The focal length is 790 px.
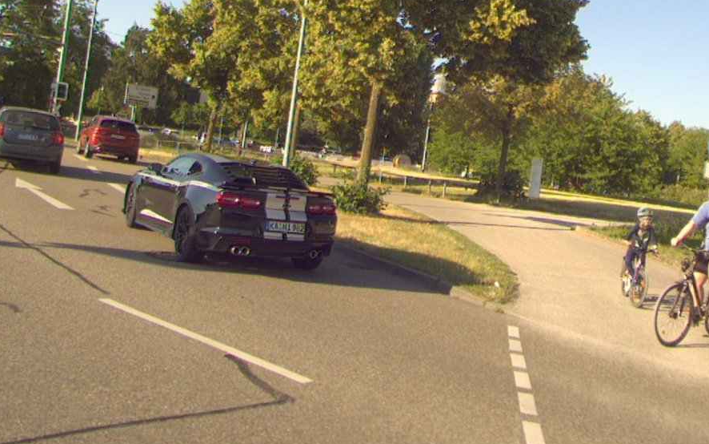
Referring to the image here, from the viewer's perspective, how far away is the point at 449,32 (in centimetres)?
1764

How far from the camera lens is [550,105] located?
104ft

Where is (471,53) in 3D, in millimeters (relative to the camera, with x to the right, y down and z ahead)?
(2682, -3681, 17545)

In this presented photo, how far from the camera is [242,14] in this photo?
94.1 feet

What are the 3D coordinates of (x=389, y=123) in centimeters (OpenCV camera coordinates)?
(189, -488, 4057)

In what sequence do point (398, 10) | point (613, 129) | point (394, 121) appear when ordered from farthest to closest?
point (613, 129) > point (394, 121) > point (398, 10)

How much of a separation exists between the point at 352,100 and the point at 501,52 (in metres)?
5.60

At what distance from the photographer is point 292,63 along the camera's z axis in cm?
2720

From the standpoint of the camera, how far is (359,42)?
17507mm

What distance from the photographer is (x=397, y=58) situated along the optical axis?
54.6ft

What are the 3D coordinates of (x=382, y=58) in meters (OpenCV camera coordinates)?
(0.64, -3.39, 16.79)

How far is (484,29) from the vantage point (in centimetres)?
1702

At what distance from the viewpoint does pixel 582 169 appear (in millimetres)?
60664

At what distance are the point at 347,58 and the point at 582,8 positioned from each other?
581 cm

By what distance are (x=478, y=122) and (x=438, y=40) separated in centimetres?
1448

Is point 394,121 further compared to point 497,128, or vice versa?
point 394,121

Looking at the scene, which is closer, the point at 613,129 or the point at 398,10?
the point at 398,10

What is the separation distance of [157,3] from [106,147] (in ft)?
33.8

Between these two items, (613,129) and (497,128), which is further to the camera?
(613,129)

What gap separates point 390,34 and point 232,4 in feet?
37.8

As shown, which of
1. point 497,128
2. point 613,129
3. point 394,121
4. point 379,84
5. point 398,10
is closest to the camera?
point 398,10

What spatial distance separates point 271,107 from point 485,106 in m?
8.27

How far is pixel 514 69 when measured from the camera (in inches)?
711
